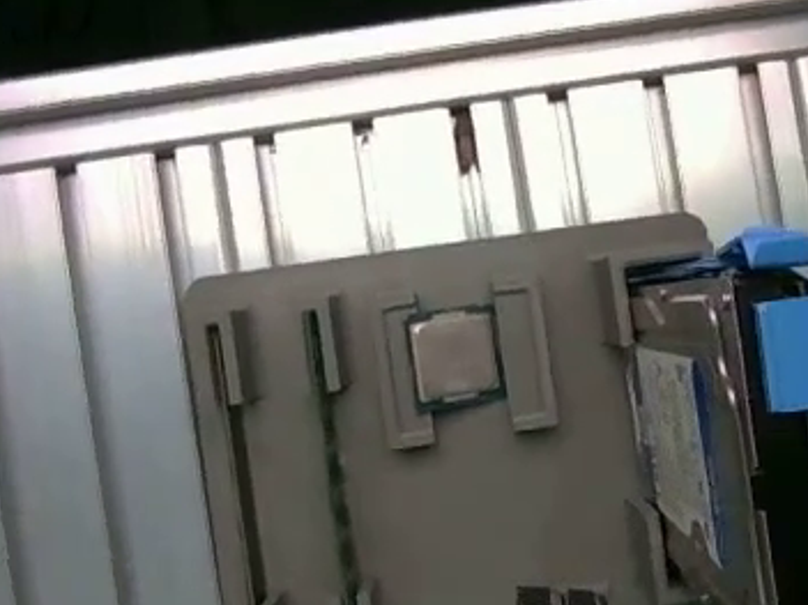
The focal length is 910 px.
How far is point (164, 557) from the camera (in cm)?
36.0
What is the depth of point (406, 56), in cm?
36.9
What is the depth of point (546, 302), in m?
0.36
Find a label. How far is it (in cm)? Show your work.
Position in the image: (668, 385)
Edges: (666, 352), (684, 533)
Span in pixels = sqrt((684 - 666)**2 + (533 - 352)**2) = 182 px
True span ~ 6.1 cm
Distance from the camera = focal length * true span / span in pixels = 910 * 6.1 / 182 = 30.5 cm
